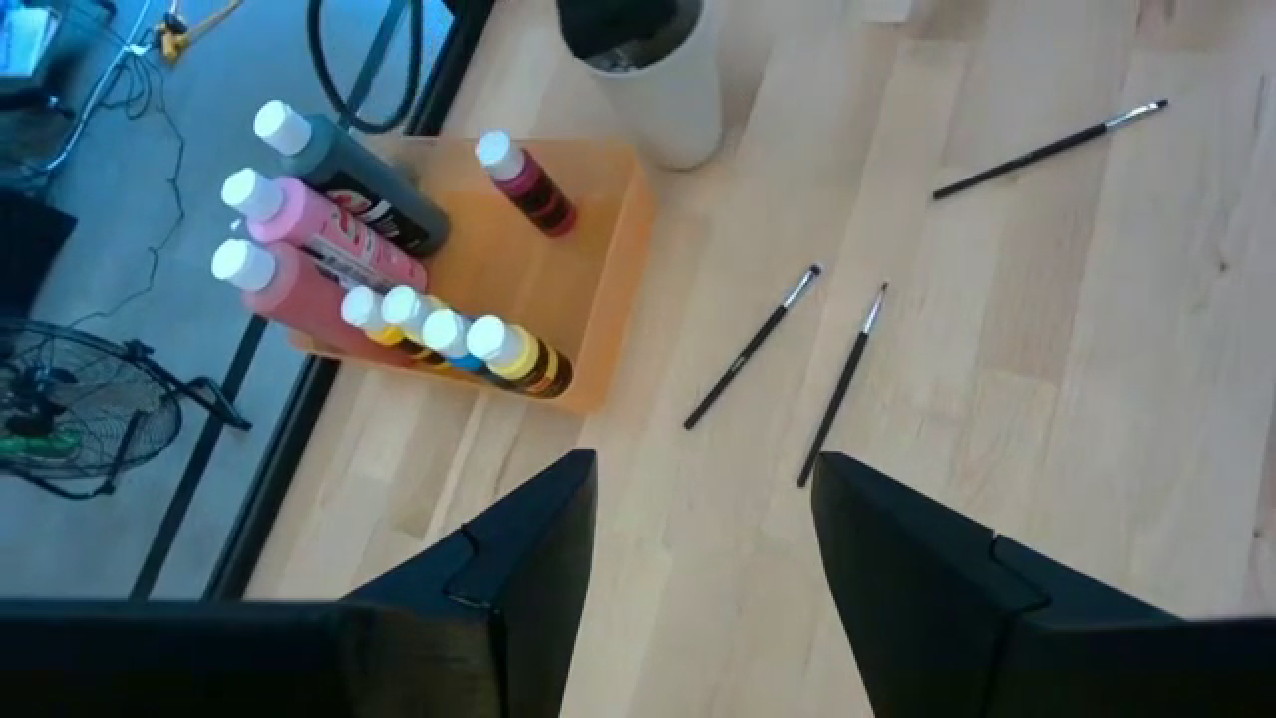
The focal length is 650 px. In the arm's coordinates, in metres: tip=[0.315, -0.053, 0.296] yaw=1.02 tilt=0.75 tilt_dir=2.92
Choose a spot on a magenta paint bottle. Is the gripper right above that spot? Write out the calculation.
Magenta paint bottle: at (521, 178)
Where the gripper would land: (813, 567)
Offset right in the picture ~ -0.167 m
Offset up in the picture ~ 0.255 m
Picture right, in the arm's axes = (cos(yaw), sin(yaw)) = (cos(1.02), sin(1.02)) = (0.523, 0.852)
Picture up, in the arm's axes = (-sin(yaw), cos(yaw)) = (-0.852, 0.523)
Move = offset right * picture right + offset up * picture up = -0.167 * (0.523, 0.852) + 0.255 * (-0.852, 0.523) = (-0.305, -0.009) m
Goal = tip + move = (0.315, -0.053) + (-0.305, -0.009) = (0.010, -0.062) m
Distance to move = sqrt((-0.305)**2 + (-0.009)**2) = 0.305 m
Lined up (within 0.02 m)? 0.305 >= 0.02, so no
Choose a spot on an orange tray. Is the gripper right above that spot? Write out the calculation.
Orange tray: at (555, 286)
Where the gripper would land: (813, 567)
Offset right in the picture ~ -0.175 m
Offset up in the picture ~ 0.213 m
Picture right, in the arm's axes = (cos(yaw), sin(yaw)) = (cos(1.02), sin(1.02)) = (0.523, 0.852)
Picture up, in the arm's axes = (-sin(yaw), cos(yaw)) = (-0.852, 0.523)
Move = offset right * picture right + offset up * picture up = -0.175 * (0.523, 0.852) + 0.213 * (-0.852, 0.523) = (-0.273, -0.038) m
Goal = tip + move = (0.315, -0.053) + (-0.273, -0.038) = (0.042, -0.091) m
Distance to move = sqrt((-0.273)**2 + (-0.038)**2) = 0.276 m
Lined up (within 0.02 m)? 0.276 >= 0.02, so no
